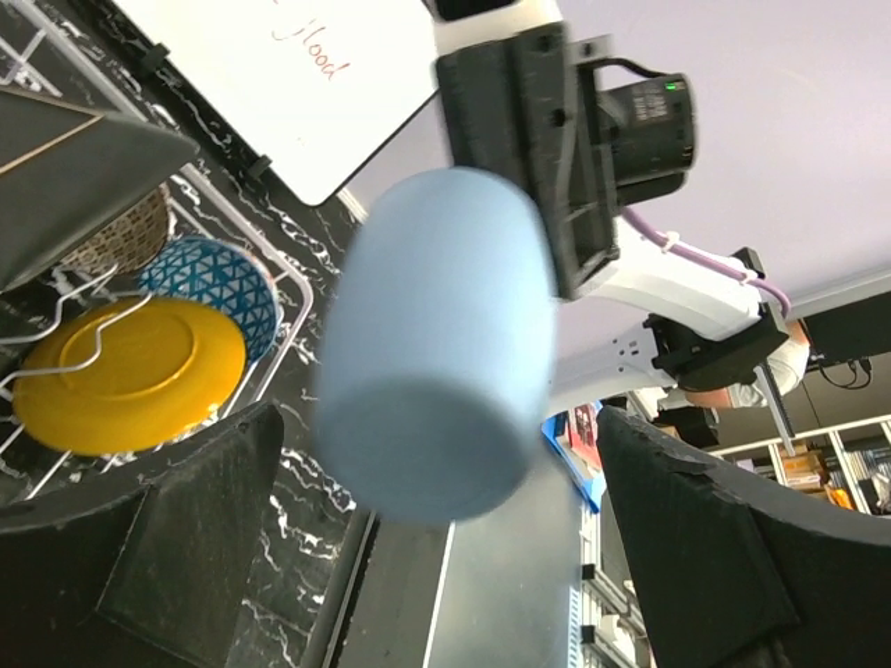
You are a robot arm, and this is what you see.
Input: How long is a straight line from the fingertips to the dish rack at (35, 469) (cm)?
Output: 37.9
Input: Do we move right or left to line up with the yellow plate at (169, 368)?
Output: left
Input: how far in front of the tool tip is the yellow plate, along the approach
In cm, please.
Output: 14.5
